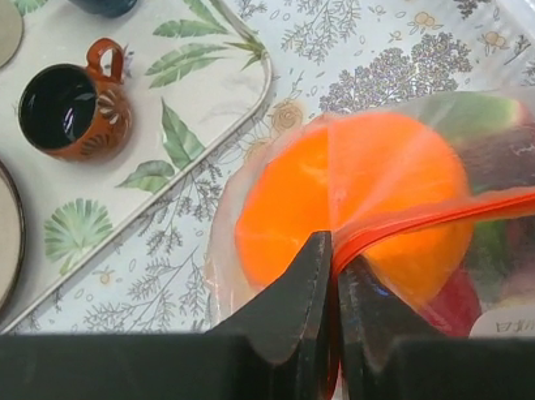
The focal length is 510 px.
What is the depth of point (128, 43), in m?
0.47
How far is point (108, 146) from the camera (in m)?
0.43
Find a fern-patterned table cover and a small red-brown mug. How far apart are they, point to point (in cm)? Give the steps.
Fern-patterned table cover: at (367, 13), depth ≈ 43.8 cm
Small red-brown mug: at (75, 111), depth ≈ 44.4 cm
Gap in the image plane ≈ 26.8 cm
Depth gap = 44.4 - 43.8 = 0.6 cm
Distance = sqrt(gap in the image plane^2 + depth gap^2) = sqrt(26.8^2 + 0.6^2) = 26.8 cm
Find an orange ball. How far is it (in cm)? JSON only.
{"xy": [364, 166], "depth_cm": 15.7}
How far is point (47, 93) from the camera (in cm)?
42.3
